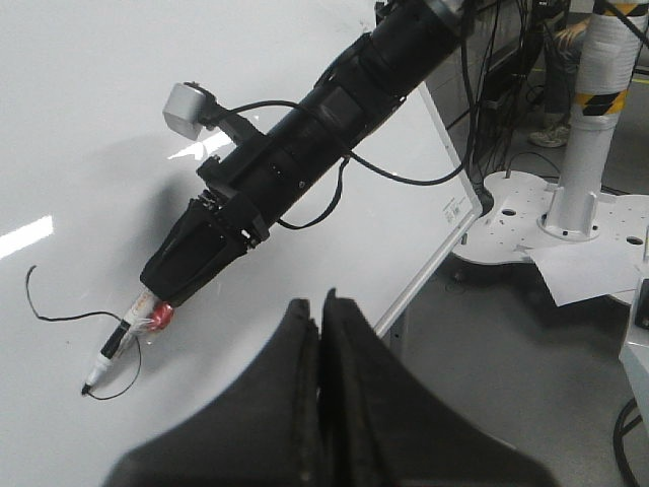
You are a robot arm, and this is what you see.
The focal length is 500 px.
distance camera pixel (x=438, y=235)
[m]

0.727

Estimate the camera's range to pixel (x=92, y=269). [m]

0.388

Distance, pixel (x=580, y=236) to pixel (x=333, y=327), in m?

1.978

Is pixel (x=178, y=162) further back in the scene than pixel (x=476, y=361)? Yes or no?

no

Nearer to camera: pixel (x=333, y=327), or pixel (x=82, y=93)?

pixel (x=333, y=327)

Pixel (x=580, y=236): less than 1 m from camera? Yes or no?

no

